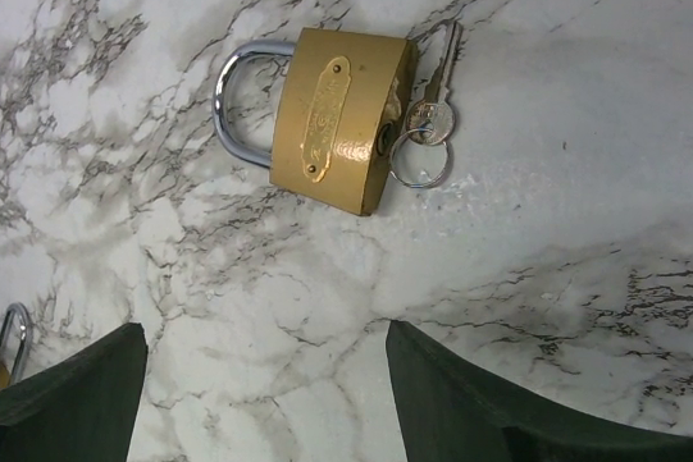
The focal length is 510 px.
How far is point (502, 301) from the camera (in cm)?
17.8
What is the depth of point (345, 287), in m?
0.220
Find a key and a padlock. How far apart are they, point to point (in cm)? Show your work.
Key: at (432, 114), depth ≈ 18.7 cm
Padlock: at (350, 79), depth ≈ 19.1 cm
Offset in the image plane ≈ 3.3 cm
Depth offset = 19.1 − 18.7 = 0.4 cm
Straight-line distance = √(offset in the image plane² + depth offset²) = √(3.3² + 0.4²) = 3.3 cm
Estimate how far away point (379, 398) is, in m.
0.214
